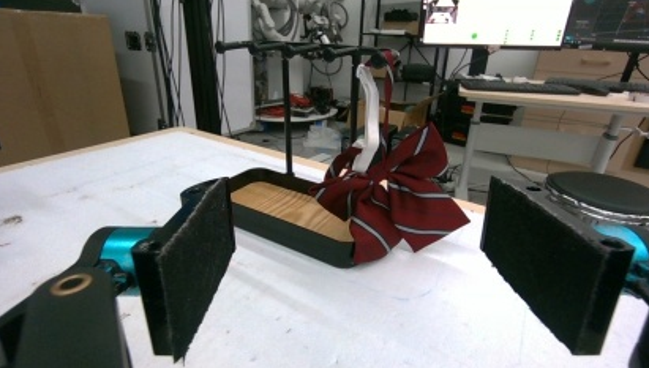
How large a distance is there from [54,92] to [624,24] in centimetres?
251.2

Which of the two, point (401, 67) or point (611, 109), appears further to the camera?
point (401, 67)

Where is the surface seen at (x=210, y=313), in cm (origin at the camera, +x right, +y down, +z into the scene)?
(-8.9, 10.1, 26.6)

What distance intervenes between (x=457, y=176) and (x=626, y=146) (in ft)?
3.221

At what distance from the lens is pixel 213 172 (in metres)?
0.522

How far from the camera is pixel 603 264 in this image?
0.061m

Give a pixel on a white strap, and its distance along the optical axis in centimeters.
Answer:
(370,114), 29.0 centimeters

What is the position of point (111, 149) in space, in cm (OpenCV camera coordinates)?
(-38.0, -6.2, 60.5)

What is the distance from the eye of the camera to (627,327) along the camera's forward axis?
265 mm

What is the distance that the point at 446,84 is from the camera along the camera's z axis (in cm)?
283.9

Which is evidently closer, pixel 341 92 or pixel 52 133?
pixel 52 133

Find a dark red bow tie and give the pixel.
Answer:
[390,198]

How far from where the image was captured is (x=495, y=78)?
1587 millimetres

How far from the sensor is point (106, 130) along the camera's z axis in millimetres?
1827

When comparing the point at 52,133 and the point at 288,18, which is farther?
the point at 288,18

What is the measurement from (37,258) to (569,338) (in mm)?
411

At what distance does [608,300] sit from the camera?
0.063 metres

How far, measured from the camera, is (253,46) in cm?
34.3

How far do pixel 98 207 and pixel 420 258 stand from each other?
1.251 feet
